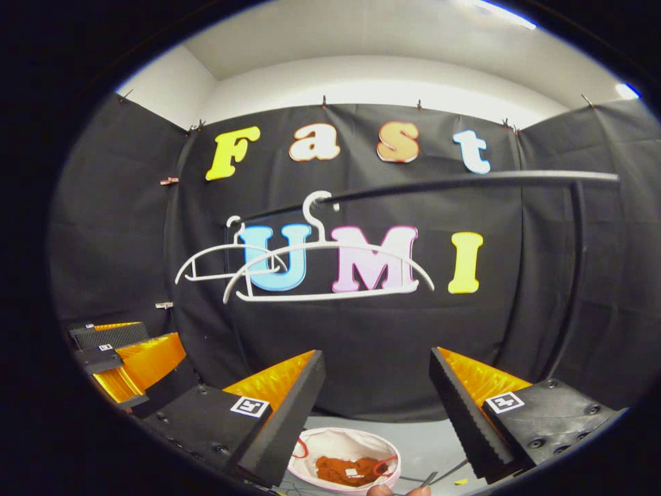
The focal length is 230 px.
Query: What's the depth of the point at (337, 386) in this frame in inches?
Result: about 34.0 in
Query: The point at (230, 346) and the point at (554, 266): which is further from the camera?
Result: the point at (230, 346)
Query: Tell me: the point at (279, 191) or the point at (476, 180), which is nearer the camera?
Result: the point at (476, 180)
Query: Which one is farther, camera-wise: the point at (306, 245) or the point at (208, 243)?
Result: the point at (208, 243)
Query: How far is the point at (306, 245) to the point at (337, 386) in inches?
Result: about 35.4 in
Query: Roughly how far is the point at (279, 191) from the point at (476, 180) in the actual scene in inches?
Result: about 32.8 in
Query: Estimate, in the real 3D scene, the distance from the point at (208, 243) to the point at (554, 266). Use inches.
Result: about 62.2 in
